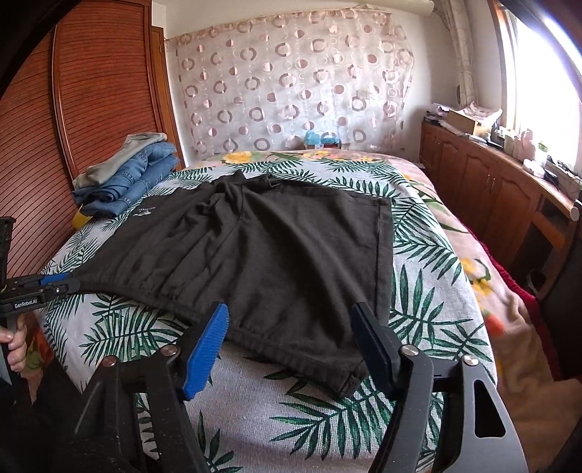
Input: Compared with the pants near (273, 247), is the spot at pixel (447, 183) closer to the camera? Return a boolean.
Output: False
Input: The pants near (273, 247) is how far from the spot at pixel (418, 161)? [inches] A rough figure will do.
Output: 87
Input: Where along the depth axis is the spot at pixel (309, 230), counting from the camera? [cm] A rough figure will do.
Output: 25
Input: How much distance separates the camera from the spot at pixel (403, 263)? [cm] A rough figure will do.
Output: 21
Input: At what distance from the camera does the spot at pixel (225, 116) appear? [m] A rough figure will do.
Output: 1.86
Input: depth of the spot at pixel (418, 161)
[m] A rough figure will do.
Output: 1.84
